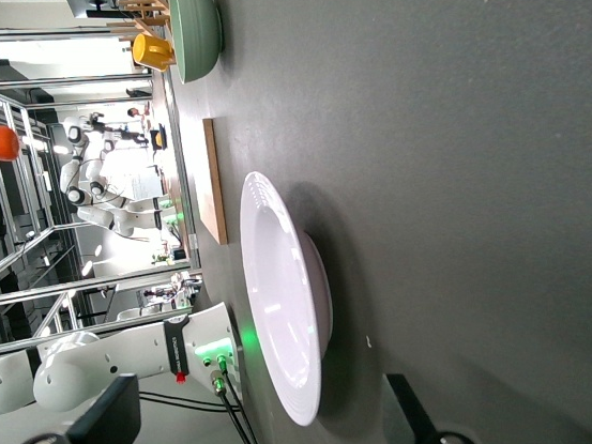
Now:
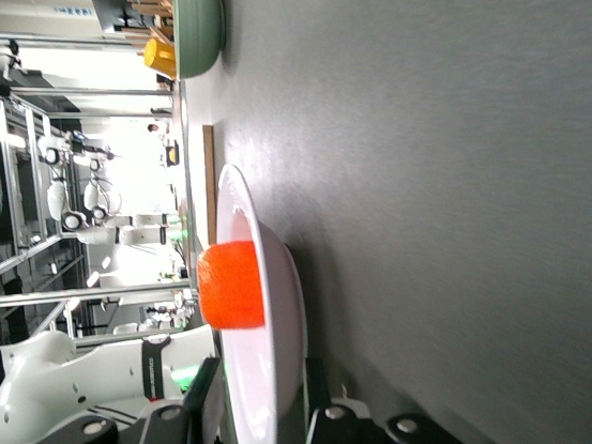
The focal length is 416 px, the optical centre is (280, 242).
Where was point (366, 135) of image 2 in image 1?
[374, 155]
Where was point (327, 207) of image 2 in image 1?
[344, 203]
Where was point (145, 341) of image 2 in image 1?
[165, 322]
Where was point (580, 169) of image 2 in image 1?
[508, 195]
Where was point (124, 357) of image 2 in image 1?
[149, 339]
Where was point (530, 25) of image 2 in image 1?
[478, 109]
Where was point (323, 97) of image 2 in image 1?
[335, 120]
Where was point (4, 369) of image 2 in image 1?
[40, 359]
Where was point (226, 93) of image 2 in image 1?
[227, 91]
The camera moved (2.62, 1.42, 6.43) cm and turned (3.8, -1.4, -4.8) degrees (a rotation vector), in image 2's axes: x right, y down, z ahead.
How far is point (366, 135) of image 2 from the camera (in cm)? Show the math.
Match in image 1: (374, 155)
Lens distortion: small
Without the rotation = (374, 155) rotated by (-3.8, 1.4, 4.8) degrees = (389, 191)
Disparity in y = 191 − 135 = 56 px
Pixels from centre = 191 − 242 = -51 px
Depth = (focal length × move down − pixels from centre × move ahead) / disparity = (416 × 1.42 − (-51) × 6.43) / 56 = (590.72 − (-327.93)) / 56 = 918.65 / 56 = 16.4 cm
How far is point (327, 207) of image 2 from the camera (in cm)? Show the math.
Match in image 1: (344, 203)
Lens distortion: small
Without the rotation = (344, 203) rotated by (-3.8, 1.4, 4.8) degrees = (356, 236)
Disparity in x = 356 − 327 = 29 px
Pixels from centre = 356 − 280 = 76 px
Depth = (focal length × move right − pixels from centre × move ahead) / disparity = (416 × 2.62 − 76 × 6.43) / 29 = (1089.92 − 488.68) / 29 = 601.24 / 29 = 20.7 cm
